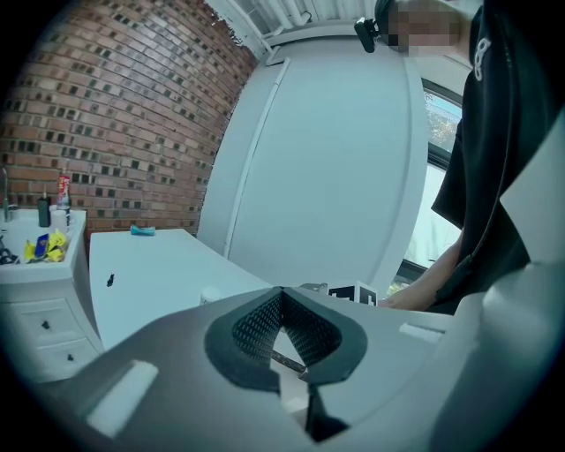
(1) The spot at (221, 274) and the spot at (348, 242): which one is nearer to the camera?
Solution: The spot at (221, 274).
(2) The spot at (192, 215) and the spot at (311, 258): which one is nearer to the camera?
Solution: The spot at (311, 258).
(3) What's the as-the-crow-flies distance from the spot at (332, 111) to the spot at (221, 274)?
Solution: Around 1.083m.
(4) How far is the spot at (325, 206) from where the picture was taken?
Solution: Around 0.683m.
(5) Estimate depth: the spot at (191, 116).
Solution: Around 0.667m.
